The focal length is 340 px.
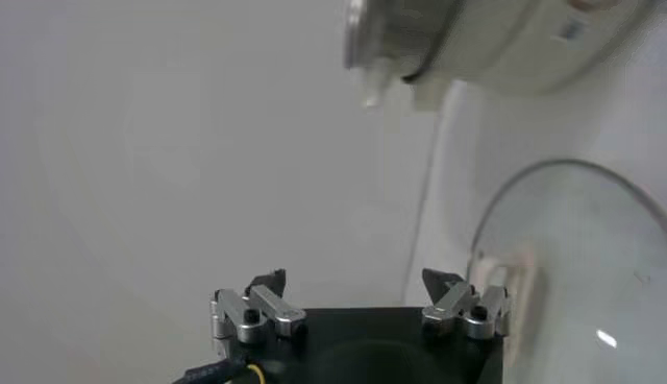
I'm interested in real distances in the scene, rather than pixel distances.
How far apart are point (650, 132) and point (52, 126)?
2.777 ft

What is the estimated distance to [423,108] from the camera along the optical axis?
1.239 feet

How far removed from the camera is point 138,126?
2.090 feet

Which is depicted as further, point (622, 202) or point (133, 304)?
point (133, 304)

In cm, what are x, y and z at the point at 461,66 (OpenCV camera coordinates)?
(11.6, -12.0, 31.8)

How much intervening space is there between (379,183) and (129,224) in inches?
19.75

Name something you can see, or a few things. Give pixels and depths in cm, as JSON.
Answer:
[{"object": "cover", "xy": [584, 271], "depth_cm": 29.0}]

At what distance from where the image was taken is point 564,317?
0.304 meters

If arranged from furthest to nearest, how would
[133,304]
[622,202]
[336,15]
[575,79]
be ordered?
1. [133,304]
2. [336,15]
3. [575,79]
4. [622,202]

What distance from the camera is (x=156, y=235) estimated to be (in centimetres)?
67.7

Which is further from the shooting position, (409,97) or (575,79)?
(409,97)

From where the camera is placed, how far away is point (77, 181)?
644 mm

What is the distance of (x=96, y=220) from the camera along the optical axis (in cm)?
66.1

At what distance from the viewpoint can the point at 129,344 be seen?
0.713 meters

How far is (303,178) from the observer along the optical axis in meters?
0.679

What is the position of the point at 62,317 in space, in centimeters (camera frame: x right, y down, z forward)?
(-56.0, 24.9, 69.1)

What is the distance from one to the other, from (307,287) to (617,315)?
0.547 metres

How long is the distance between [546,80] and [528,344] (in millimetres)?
262
